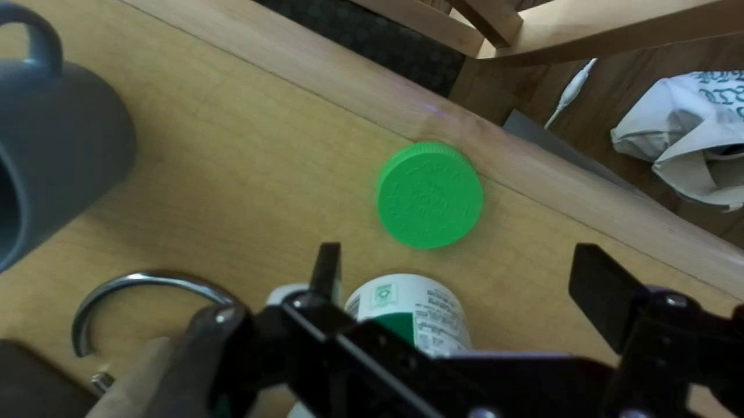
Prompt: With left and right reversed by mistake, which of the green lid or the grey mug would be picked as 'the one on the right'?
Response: the grey mug

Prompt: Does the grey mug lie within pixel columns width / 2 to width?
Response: no

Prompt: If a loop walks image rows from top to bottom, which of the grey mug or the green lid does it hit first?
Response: the grey mug

